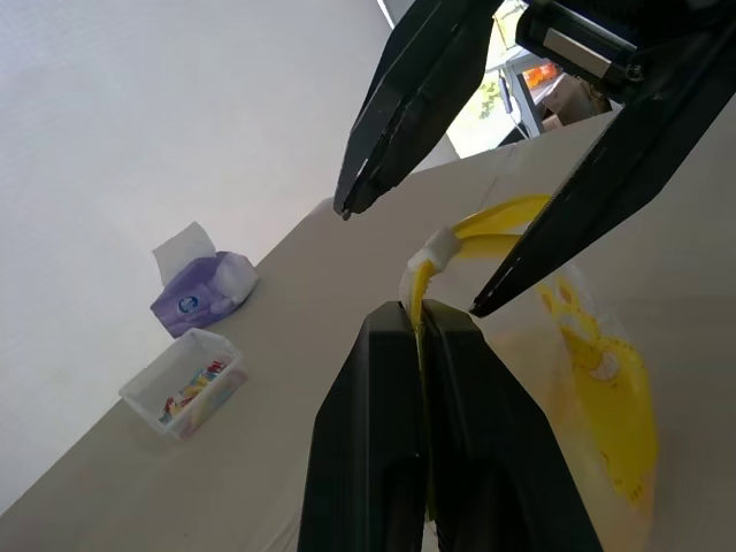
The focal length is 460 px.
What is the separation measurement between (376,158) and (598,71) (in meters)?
0.053

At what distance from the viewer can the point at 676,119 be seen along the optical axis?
0.302 ft

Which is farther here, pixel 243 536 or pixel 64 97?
pixel 64 97

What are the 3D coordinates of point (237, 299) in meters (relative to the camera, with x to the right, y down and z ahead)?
(-0.182, 0.028, 0.639)

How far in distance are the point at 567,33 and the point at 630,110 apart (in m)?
0.022

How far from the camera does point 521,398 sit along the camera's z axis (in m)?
0.066

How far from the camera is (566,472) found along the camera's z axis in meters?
0.059

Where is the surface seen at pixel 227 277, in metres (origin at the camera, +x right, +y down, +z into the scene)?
(-0.199, -0.003, 0.646)

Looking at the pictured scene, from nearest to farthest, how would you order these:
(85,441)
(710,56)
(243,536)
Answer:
1. (710,56)
2. (243,536)
3. (85,441)

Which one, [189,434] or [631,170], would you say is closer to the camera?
[631,170]

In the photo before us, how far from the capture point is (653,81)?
94 millimetres

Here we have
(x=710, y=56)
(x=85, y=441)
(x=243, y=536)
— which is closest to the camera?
(x=710, y=56)

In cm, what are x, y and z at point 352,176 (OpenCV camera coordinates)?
(-0.3, -2.3, 10.0)

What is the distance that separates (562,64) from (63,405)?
2.835 feet

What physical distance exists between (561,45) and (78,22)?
922mm

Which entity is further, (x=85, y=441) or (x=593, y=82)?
(x=85, y=441)

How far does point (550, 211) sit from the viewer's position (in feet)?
0.317

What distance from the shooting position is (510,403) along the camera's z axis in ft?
0.213

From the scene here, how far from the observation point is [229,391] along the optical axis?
1.506 ft

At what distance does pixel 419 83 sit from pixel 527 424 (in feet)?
0.245

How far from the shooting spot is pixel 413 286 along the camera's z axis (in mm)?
95

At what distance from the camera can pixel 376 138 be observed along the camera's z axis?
0.099 metres
